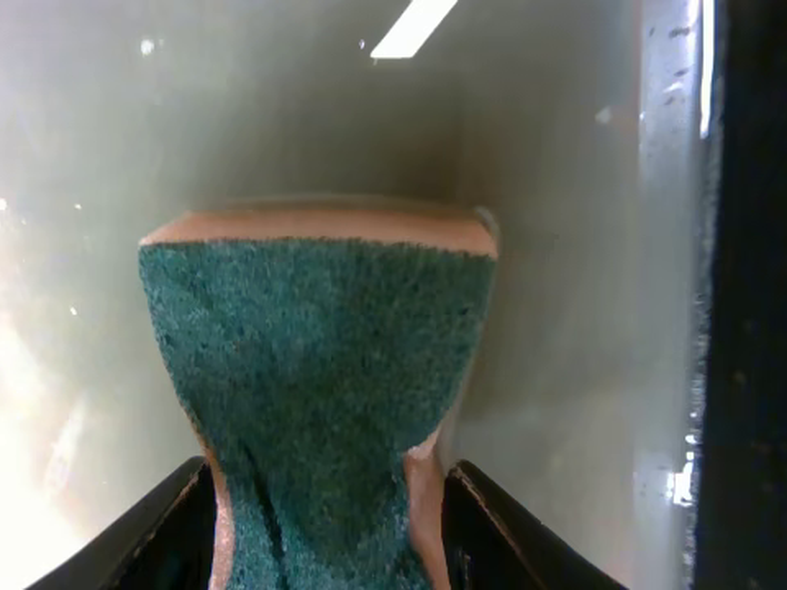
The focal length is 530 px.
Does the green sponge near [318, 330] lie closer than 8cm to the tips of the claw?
yes
